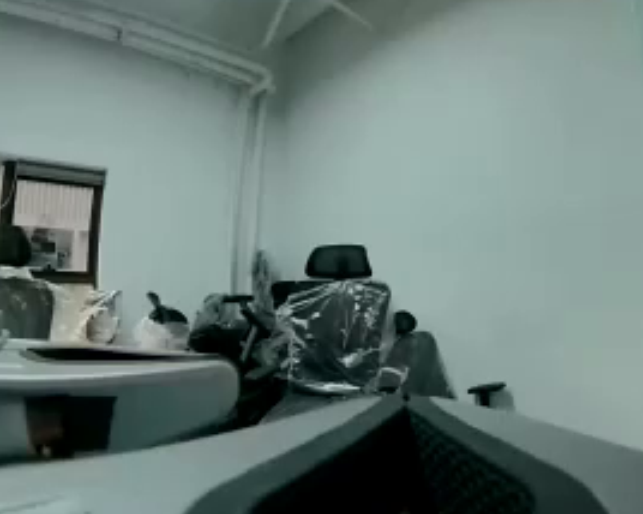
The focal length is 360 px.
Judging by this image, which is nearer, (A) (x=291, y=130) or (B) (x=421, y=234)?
(B) (x=421, y=234)

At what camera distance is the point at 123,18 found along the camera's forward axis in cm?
222.9

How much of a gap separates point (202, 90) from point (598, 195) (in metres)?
3.011

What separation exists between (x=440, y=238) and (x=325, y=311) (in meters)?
0.771

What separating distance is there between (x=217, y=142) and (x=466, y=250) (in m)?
2.258

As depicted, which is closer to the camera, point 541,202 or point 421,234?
point 541,202

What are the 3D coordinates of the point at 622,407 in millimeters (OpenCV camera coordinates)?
(1275, 708, 1194)

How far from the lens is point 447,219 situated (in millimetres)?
1921

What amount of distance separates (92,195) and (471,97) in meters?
2.712

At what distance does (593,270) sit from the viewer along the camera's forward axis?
131.2 cm

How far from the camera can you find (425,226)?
2.034 meters

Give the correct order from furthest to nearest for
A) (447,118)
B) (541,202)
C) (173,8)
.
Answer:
(173,8) > (447,118) > (541,202)

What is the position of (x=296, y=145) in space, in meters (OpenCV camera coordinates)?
(-0.235, -0.947, 3.061)

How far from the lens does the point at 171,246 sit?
112.57 inches

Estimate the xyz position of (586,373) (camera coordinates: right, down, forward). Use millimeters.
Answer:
(1166, 563, 1329)

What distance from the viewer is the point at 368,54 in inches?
95.81

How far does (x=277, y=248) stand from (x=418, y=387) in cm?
182.0

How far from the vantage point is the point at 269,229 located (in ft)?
10.601

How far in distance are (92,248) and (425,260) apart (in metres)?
2.375

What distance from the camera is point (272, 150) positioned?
10.609 feet

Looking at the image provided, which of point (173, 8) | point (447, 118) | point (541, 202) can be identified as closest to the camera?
point (541, 202)

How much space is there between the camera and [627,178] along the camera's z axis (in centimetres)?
118.2

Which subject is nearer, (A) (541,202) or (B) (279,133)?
(A) (541,202)
